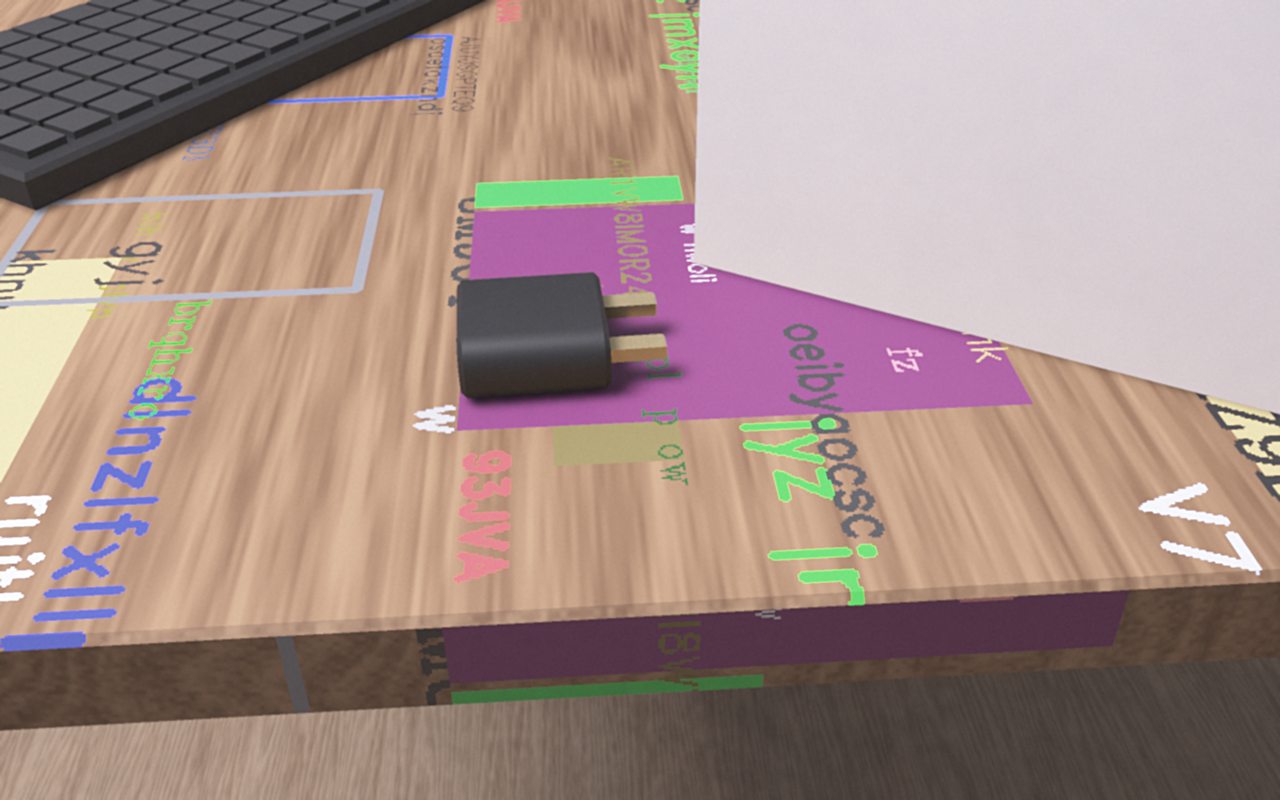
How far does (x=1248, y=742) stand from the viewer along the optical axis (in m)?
1.14

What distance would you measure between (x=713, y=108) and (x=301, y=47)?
0.23 m

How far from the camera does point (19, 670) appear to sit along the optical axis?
0.27 m

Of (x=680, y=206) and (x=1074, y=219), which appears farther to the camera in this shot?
(x=680, y=206)

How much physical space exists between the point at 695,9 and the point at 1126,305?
31.9 centimetres

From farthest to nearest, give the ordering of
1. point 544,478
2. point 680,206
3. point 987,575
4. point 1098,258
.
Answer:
point 680,206 > point 1098,258 > point 544,478 > point 987,575

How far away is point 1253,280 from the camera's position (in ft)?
1.02

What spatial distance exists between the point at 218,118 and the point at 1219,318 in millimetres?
359

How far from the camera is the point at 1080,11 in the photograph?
29.8 centimetres

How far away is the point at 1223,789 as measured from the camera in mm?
1102

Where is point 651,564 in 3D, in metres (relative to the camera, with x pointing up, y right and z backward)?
(-0.037, 0.003, -0.283)

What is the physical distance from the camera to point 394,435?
12.71 inches

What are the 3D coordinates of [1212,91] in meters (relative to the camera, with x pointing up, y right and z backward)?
(0.073, 0.135, -0.293)

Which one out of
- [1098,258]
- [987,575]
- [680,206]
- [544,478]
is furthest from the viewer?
[680,206]

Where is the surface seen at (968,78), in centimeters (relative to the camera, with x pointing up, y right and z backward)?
(8.2, 8.4, -32.0)

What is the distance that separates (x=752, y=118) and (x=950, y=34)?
0.205ft

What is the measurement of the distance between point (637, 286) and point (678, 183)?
0.07 meters

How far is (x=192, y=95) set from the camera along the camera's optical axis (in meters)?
0.47

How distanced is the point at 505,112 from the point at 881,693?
0.85 m

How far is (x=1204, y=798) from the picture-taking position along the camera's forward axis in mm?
1094

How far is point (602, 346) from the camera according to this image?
0.33 m

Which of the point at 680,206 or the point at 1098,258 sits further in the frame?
the point at 680,206

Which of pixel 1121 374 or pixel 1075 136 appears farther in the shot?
pixel 1121 374
